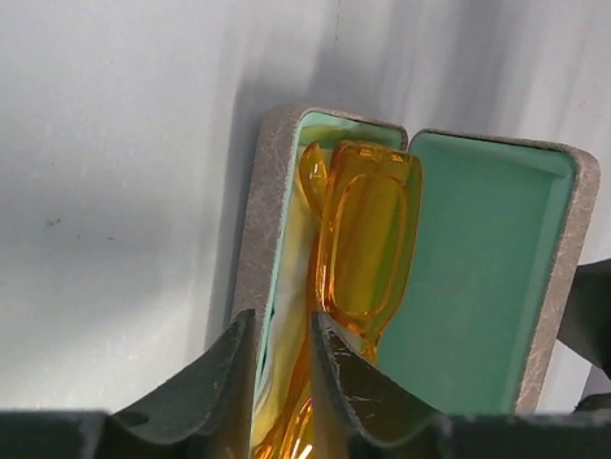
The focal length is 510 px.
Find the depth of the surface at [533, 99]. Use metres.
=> It's 0.312 metres away.
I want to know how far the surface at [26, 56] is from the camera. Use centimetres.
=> Around 10.9 centimetres.
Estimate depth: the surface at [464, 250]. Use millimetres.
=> Looks like 181 millimetres.
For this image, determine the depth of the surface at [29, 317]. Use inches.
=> Looks like 4.8 inches.
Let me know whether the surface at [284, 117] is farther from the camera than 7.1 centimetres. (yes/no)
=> yes
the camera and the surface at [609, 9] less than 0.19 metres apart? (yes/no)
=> no
